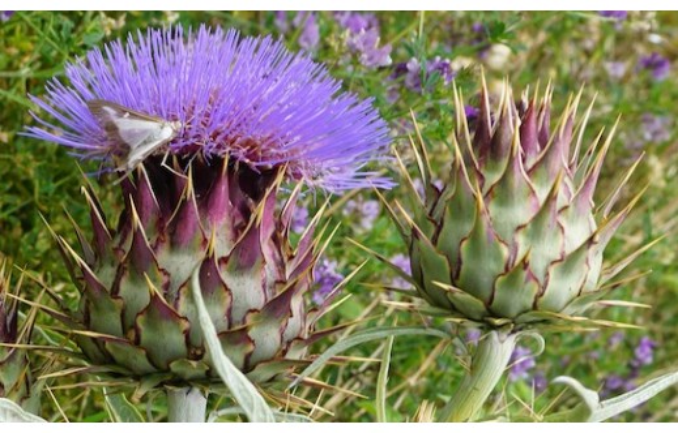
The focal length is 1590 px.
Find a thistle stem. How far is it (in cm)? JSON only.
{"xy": [480, 377], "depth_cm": 38.2}
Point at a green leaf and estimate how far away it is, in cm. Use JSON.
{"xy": [363, 339], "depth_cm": 36.1}
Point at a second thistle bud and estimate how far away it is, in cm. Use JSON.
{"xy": [512, 215], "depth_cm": 36.4}
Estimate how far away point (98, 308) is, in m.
0.356
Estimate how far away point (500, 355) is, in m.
0.380
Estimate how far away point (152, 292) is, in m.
0.346
